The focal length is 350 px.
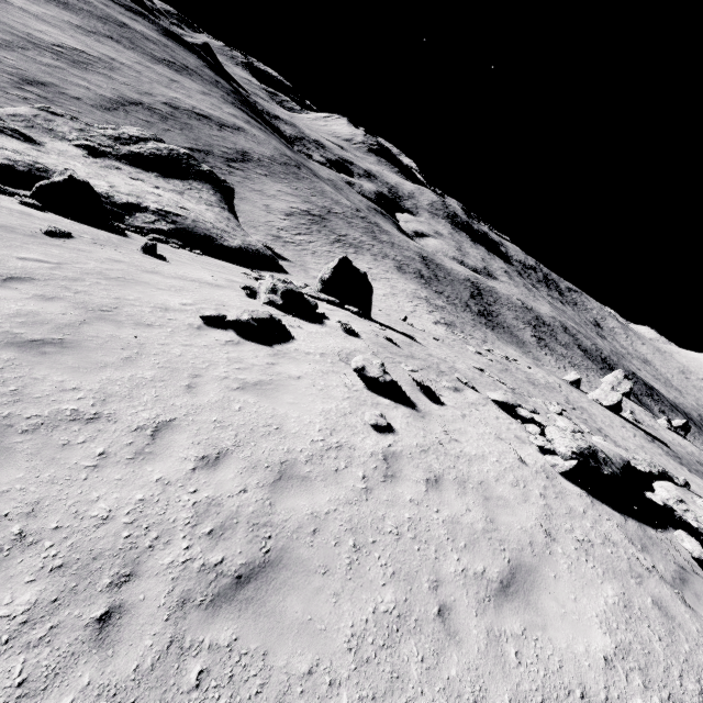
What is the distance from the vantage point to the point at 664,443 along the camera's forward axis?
37.6 m

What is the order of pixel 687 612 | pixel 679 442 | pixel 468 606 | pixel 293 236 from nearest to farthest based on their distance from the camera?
pixel 468 606 < pixel 687 612 < pixel 293 236 < pixel 679 442

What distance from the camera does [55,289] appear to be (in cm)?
841

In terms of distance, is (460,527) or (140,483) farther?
(460,527)

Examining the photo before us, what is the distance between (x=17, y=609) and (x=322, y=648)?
322cm

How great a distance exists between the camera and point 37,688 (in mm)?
3160

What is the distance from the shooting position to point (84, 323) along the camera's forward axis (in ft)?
25.2

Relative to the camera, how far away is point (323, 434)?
7.10m

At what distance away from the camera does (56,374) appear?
243 inches

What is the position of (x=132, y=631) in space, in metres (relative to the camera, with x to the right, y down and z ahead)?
(-2.30, 2.93, 3.69)

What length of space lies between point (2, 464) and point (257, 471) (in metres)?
3.30

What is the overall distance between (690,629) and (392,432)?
19.3ft

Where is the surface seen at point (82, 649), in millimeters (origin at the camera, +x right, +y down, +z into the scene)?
(-2635, 2926, 3449)

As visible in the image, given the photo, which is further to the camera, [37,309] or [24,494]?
[37,309]

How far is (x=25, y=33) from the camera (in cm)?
5903

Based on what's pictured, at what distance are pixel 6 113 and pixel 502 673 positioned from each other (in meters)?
47.4

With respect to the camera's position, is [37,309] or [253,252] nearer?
[37,309]

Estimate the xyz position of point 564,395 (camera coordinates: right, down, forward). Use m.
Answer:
(18.69, 3.91, 30.91)

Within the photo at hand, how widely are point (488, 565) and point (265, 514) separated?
3822mm

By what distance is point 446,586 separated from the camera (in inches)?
211

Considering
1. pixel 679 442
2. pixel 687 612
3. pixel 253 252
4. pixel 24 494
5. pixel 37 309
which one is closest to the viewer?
pixel 24 494

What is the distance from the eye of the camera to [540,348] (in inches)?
3123

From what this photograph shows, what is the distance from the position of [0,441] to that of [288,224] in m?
52.1
